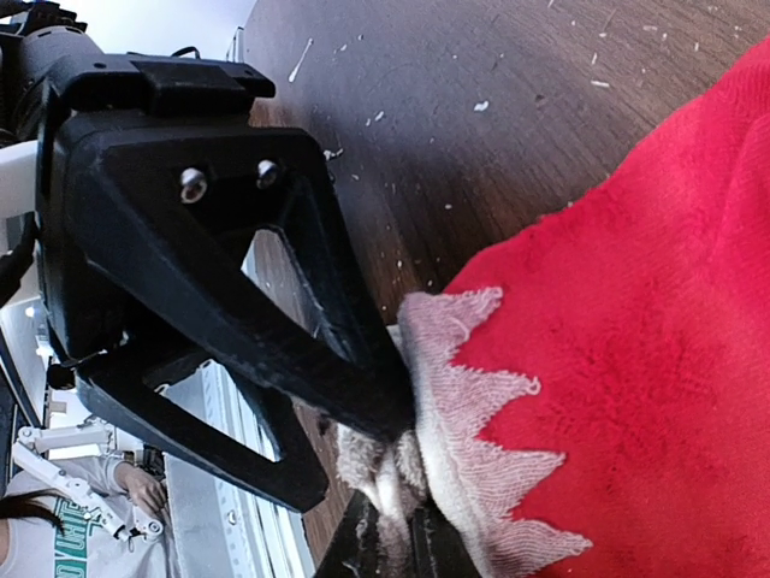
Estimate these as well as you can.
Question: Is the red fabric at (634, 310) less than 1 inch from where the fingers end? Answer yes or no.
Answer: no

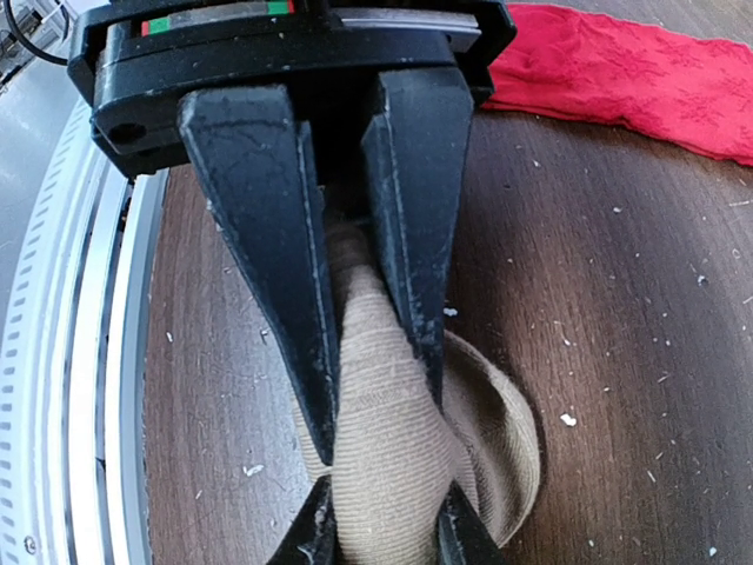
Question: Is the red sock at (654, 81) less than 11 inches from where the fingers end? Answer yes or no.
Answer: yes

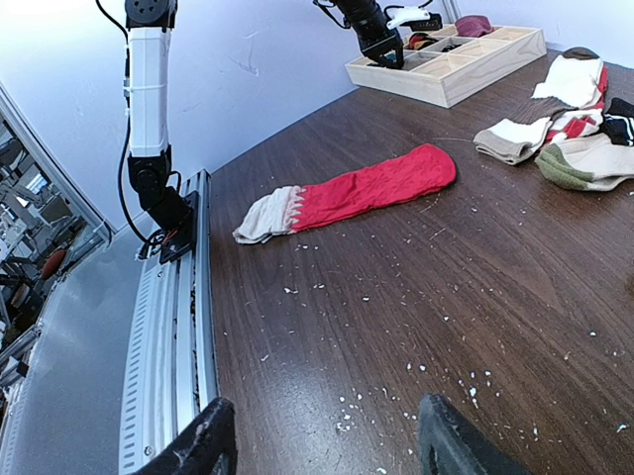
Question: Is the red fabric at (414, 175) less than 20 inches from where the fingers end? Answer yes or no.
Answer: yes

